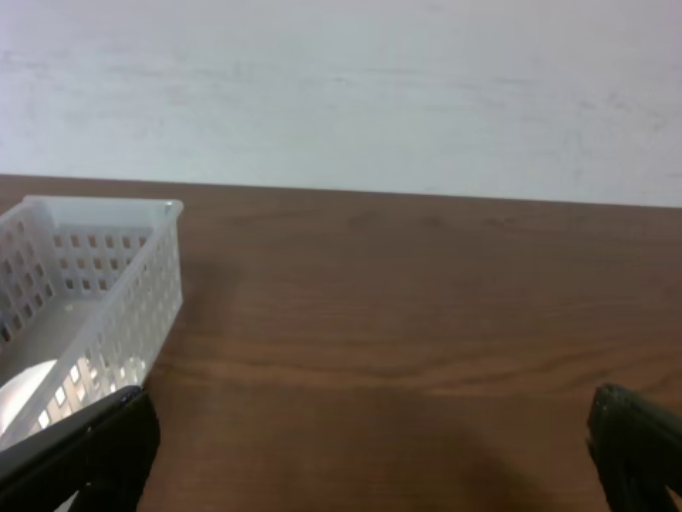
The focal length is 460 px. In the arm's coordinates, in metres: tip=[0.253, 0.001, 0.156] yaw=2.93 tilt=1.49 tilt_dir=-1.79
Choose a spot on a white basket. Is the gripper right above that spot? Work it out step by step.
White basket: pixel (57, 289)
Going straight down, the gripper lands: below the image
Gap right in the image ≈ -0.253 m
Gap up in the image ≈ 0.254 m
Image right, in the arm's axes = (cos(yaw), sin(yaw)) = (cos(2.93), sin(2.93)) = (-0.978, 0.210)
Image up, in the arm's axes = (-sin(yaw), cos(yaw)) = (-0.210, -0.978)
Move = gap right × image right + gap up × image up = -0.253 × (-0.978, 0.210) + 0.254 × (-0.210, -0.978) = (0.194, -0.302) m
Target = tip + move = (0.253, 0.001) + (0.194, -0.302) = (0.447, -0.301) m
Distance to move = √(0.194² + (-0.302)²) = 0.359 m
Lined up (within 0.02 m)? 0.359 ≥ 0.02, so no
